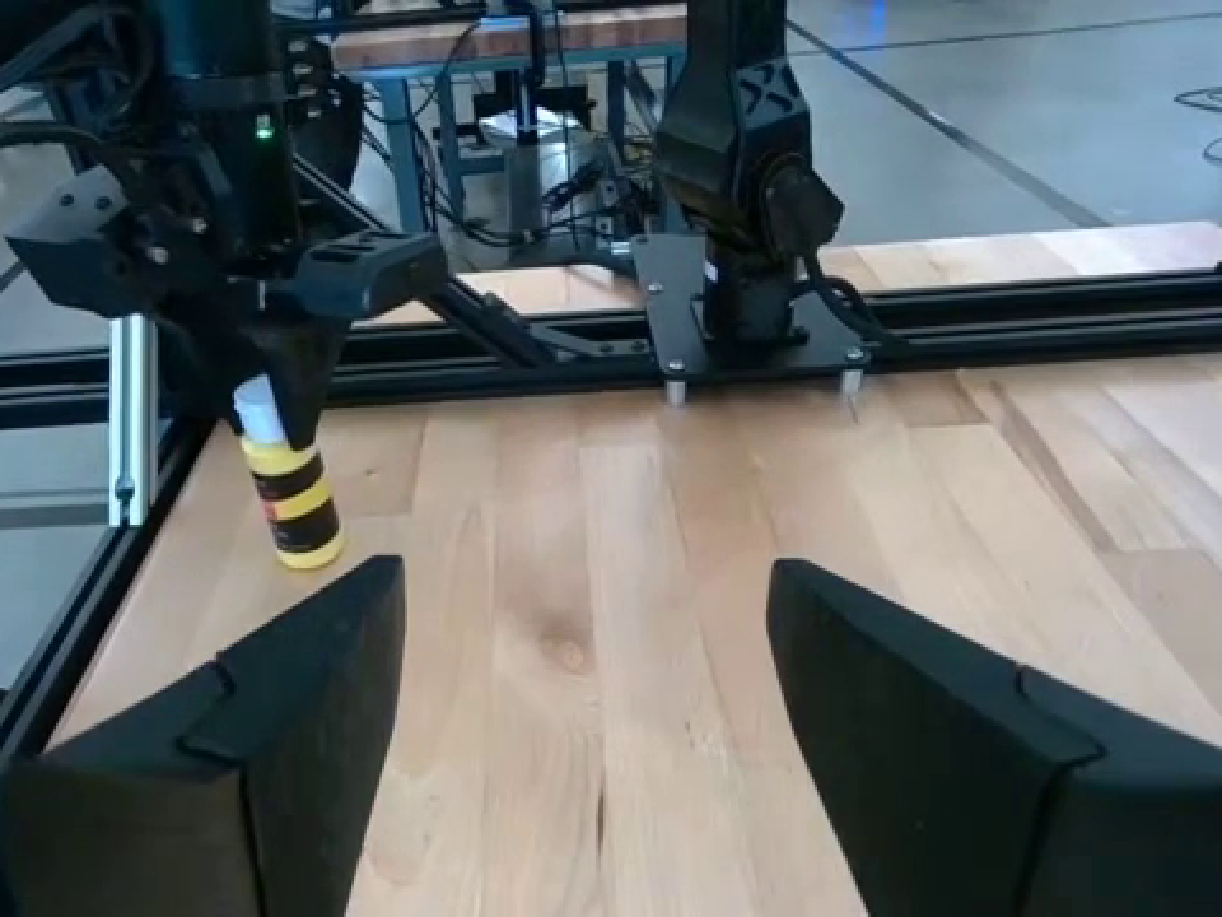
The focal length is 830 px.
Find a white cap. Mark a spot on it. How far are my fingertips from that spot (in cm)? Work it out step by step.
Where the fingertips would meet: at (598, 593), depth: about 10.9 cm
White cap: at (253, 396), depth: about 37.2 cm
Forward = object depth - fingertip depth = 37.2 - 10.9 = 26.3 cm
Right of the fingertips: about -13.0 cm
Down from the fingertips: about -4.4 cm
Distance = sqrt(forward^2 + right^2 + down^2) = sqrt(26.3^2 + (-13.0)^2 + (-4.4)^2) = 29.7 cm
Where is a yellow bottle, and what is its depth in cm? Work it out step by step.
Position in the image: (286, 469)
Opposite edges: (256, 482), (322, 461)
Apparent size = sqrt((322 - 256)^2 + (482 - 461)^2) = 69 px
Actual size: about 3.2 cm
Distance = focal length * actual size / apparent size = 830 * 3.2 / 69 = 38.5 cm
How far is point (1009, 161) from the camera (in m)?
3.00
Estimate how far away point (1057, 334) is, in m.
0.51
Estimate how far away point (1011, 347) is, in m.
0.51
